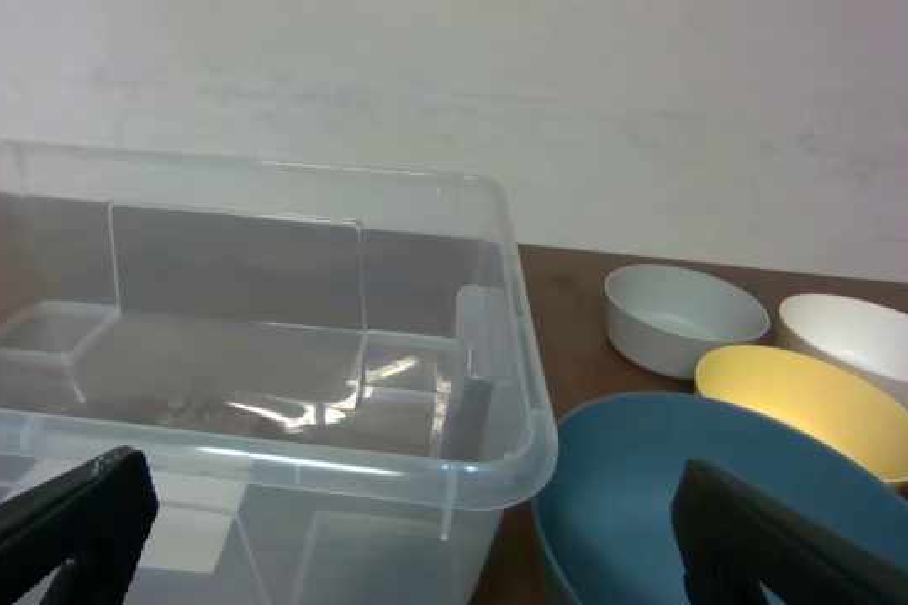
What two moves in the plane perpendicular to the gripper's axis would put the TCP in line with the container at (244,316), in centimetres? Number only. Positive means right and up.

(-14, -13)

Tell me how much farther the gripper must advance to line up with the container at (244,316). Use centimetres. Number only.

33

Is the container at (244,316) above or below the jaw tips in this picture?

above

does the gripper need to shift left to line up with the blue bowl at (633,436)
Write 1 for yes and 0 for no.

0

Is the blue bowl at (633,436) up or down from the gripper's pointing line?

down

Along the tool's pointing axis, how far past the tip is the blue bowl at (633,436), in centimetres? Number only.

17

